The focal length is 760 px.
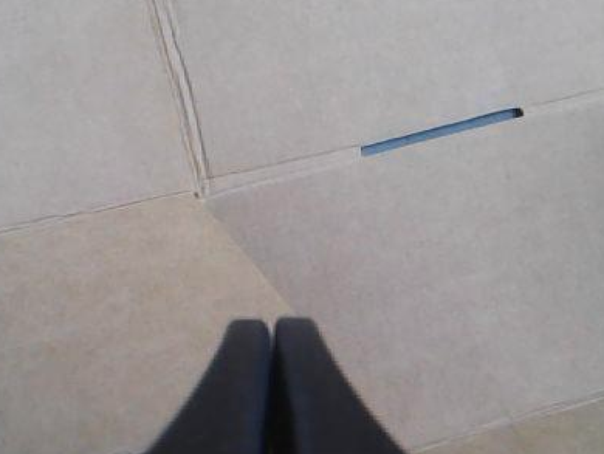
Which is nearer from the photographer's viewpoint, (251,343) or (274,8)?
(251,343)

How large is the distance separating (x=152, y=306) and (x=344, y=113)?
9.8 centimetres

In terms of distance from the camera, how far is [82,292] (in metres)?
0.225

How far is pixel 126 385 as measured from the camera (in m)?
0.200

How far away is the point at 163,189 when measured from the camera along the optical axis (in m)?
0.262

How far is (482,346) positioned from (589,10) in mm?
127

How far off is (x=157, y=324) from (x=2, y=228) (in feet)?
0.249

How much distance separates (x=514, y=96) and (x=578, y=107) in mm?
23

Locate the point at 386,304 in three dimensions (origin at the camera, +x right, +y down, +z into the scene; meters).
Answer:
(0.029, 0.026, 0.267)

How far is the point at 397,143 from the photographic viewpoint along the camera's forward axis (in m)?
0.271

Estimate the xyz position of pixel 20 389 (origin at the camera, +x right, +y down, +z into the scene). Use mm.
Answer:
(-71, 41, 195)

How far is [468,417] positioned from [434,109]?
10.6 centimetres

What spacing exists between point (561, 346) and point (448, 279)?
0.044 m

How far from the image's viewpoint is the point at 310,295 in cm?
26.5

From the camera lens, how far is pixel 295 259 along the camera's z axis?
0.869ft

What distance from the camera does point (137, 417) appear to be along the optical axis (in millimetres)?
193

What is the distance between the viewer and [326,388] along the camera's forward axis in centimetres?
9.5

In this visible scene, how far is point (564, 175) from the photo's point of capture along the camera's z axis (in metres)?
0.274

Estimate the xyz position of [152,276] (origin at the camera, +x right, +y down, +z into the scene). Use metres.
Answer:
(-0.045, 0.015, 0.233)

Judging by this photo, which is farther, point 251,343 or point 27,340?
point 27,340
